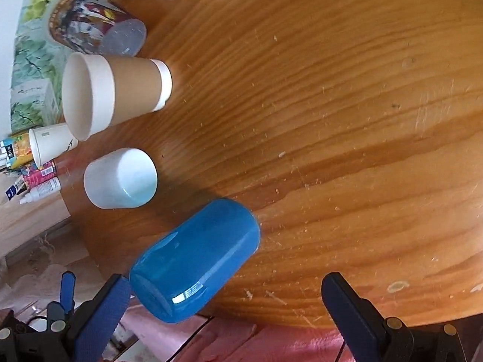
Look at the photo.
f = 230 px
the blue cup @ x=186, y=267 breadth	2.2 inches
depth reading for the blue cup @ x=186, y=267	5.9 inches
